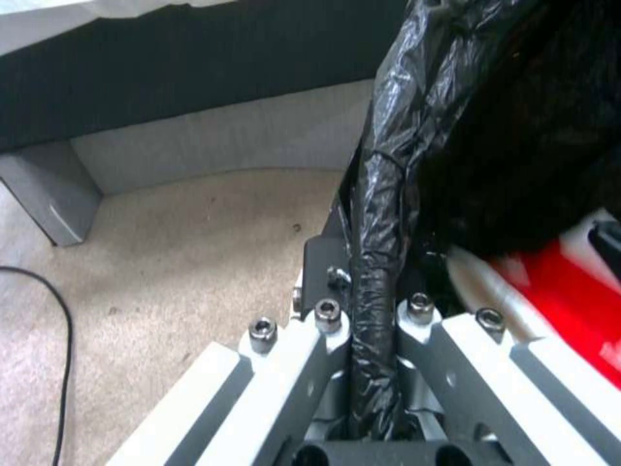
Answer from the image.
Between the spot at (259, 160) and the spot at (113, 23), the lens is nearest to the spot at (113, 23).
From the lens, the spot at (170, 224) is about 24.5 inches away.
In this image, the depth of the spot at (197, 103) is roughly 19.1 inches.
